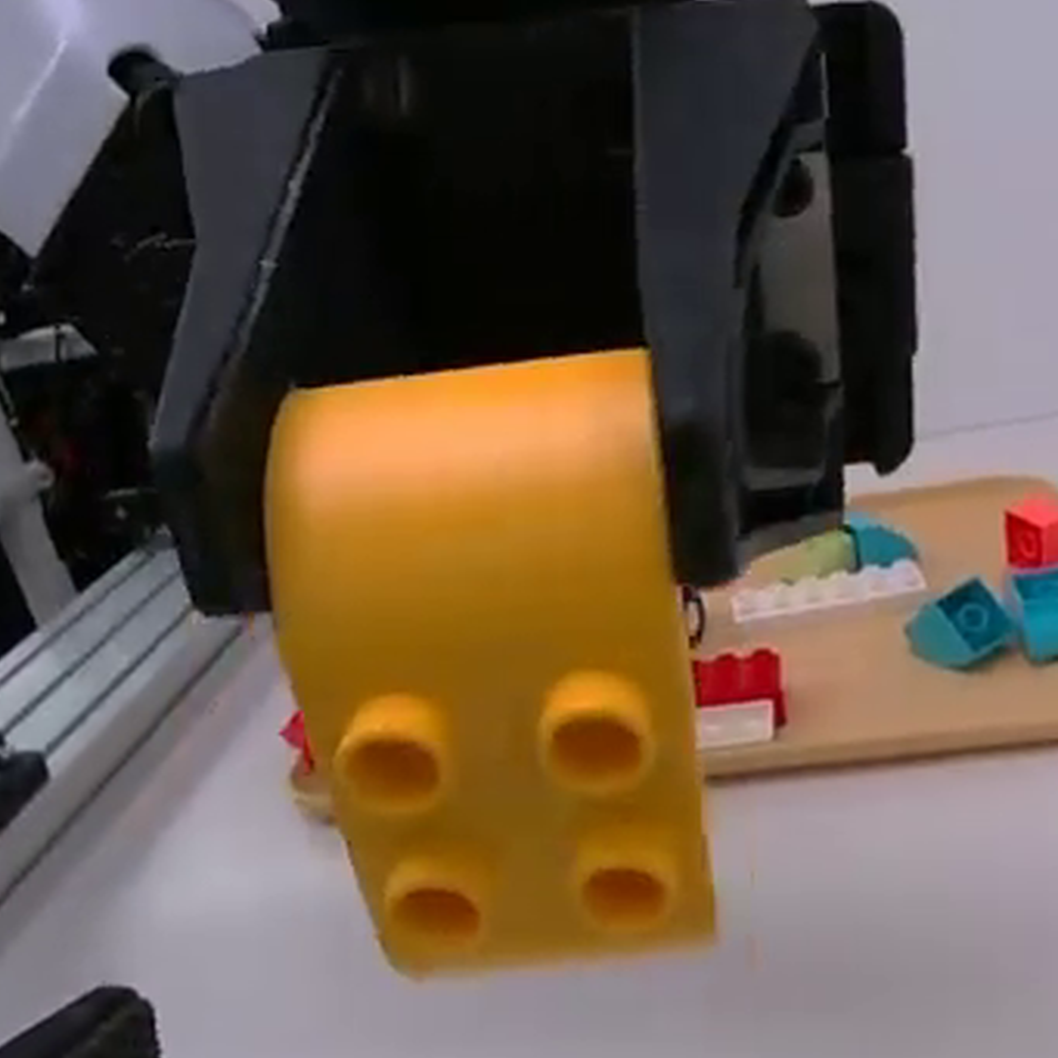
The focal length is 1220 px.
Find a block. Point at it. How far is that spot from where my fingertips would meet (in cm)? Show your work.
Where the fingertips would meet: pixel (664, 1047), depth ≈ 9.5 cm
Block: pixel (966, 625), depth ≈ 53.3 cm
Ahead = object depth - fingertip depth = 53.3 - 9.5 = 43.8 cm
Right of the fingertips ≈ 13.5 cm
Down from the fingertips ≈ -2.4 cm
Total distance = sqrt(ahead^2 + right^2 + down^2) = sqrt(43.8^2 + 13.5^2 + (-2.4)^2) = 45.9 cm
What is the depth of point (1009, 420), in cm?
81.9
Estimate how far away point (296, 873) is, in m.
0.501
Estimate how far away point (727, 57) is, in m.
0.128
